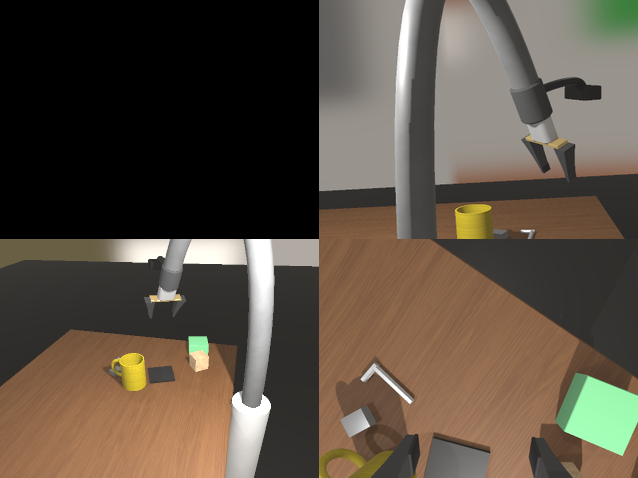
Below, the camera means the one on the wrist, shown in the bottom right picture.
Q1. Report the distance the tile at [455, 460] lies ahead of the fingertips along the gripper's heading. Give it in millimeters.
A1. Something like 100 mm.

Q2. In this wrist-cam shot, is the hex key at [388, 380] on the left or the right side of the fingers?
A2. Left, I think.

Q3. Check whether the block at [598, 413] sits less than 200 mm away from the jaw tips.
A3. yep

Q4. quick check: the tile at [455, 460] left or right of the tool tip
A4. left

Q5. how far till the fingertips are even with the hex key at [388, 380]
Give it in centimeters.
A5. Something like 14.2 cm.

